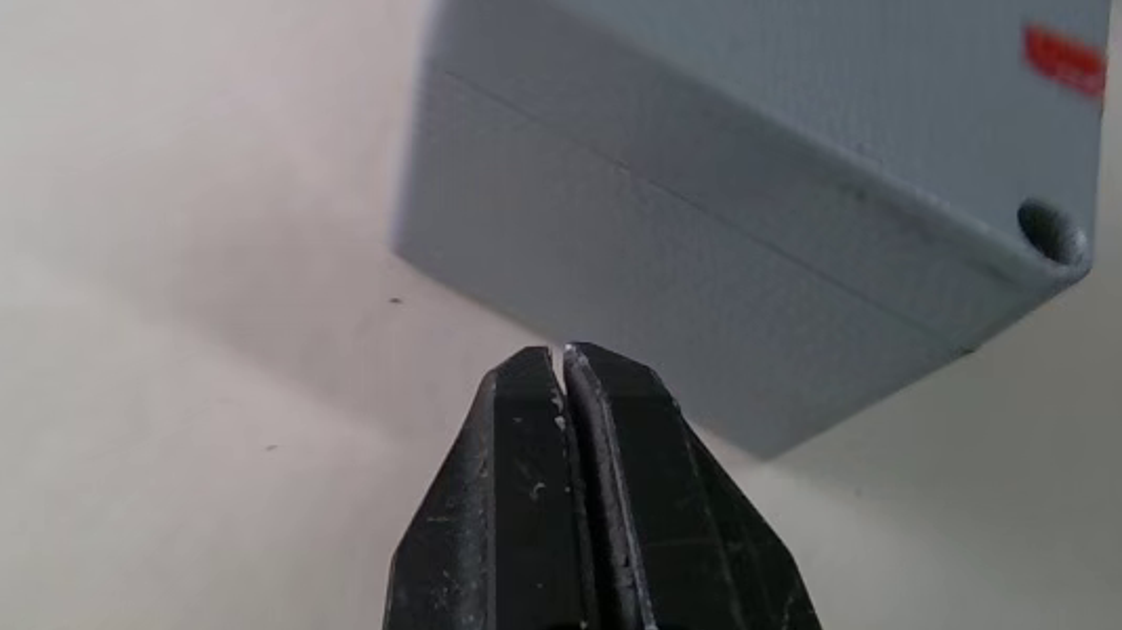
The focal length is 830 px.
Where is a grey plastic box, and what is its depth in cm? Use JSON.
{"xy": [761, 78], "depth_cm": 8.7}
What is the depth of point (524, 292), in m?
0.128
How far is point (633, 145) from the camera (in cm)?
9.5
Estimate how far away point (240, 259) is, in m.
0.130
